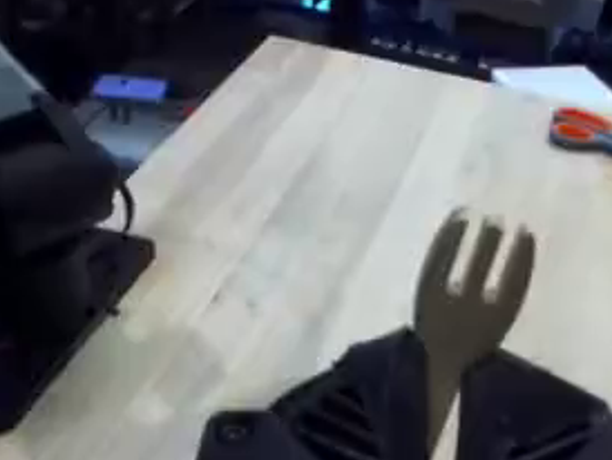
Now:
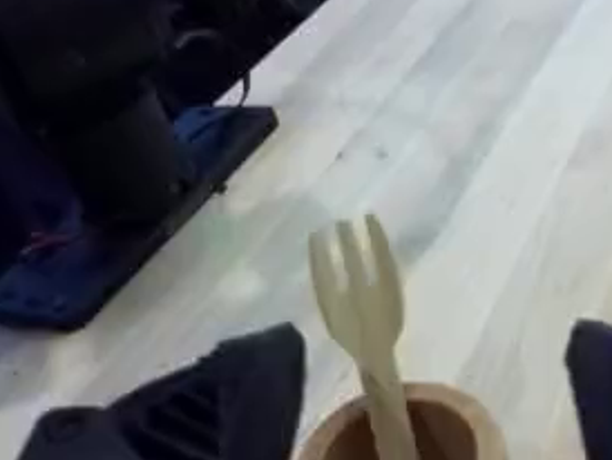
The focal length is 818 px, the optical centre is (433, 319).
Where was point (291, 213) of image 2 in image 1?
[184, 345]
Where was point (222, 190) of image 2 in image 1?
[115, 313]
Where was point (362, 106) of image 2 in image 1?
[229, 250]
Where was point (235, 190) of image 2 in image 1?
[129, 315]
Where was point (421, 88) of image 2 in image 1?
[276, 244]
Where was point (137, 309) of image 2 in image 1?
[59, 418]
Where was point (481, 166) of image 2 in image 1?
[331, 329]
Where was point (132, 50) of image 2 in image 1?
[94, 221]
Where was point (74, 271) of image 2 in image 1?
out of view
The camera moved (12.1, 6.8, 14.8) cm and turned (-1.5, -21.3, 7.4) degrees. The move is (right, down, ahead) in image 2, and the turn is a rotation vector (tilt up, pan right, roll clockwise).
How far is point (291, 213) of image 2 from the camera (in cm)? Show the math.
In image 1: (184, 345)
Lens distortion: small
Without the rotation = (184, 345) rotated by (1.5, 21.3, -7.4) degrees = (499, 334)
Parallax in x = 499 − 291 = 208 px
Pixels from centre = 499 − 433 = 66 px
Depth = (focal length × move right − pixels from centre × move ahead) / parallax = (818 × 12.1 − 66 × 14.8) / 208 = (9897.8 − 976.8) / 208 = 8921 / 208 = 42.9 cm
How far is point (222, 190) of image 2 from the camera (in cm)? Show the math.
In image 1: (115, 313)
Lens distortion: small
Without the rotation = (115, 313) rotated by (1.5, 21.3, -7.4) degrees = (433, 312)
Parallax in x = 433 − 222 = 211 px
Pixels from centre = 433 − 433 = 0 px
Depth = (focal length × move right − pixels from centre × move ahead) / parallax = (818 × 12.1 − 0 × 14.8) / 211 = (9897.8 − 0) / 211 = 9897.8 / 211 = 46.9 cm
